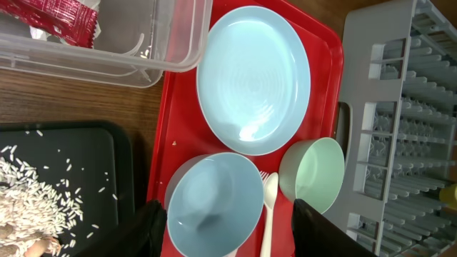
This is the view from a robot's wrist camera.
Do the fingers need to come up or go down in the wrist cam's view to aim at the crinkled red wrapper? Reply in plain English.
Head up to aim at the crinkled red wrapper.
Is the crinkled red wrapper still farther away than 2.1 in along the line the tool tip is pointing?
Yes.
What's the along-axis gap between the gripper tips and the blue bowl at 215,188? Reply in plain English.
6.2 in more.
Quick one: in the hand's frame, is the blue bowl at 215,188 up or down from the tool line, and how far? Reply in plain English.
It's 4.8 in down in the gripper's frame.
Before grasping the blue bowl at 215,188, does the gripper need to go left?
Yes.
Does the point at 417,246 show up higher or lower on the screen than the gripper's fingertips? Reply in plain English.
In the image, the point at 417,246 appears lower than the gripper's fingertips.
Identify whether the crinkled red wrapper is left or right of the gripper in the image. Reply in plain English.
Left, as far as I can tell.
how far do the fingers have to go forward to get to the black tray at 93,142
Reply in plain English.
The black tray: 4.6 in.
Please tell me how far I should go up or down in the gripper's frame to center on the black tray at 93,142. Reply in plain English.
Move the gripper 1.4 in down.
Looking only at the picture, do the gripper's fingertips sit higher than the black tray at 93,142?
No.
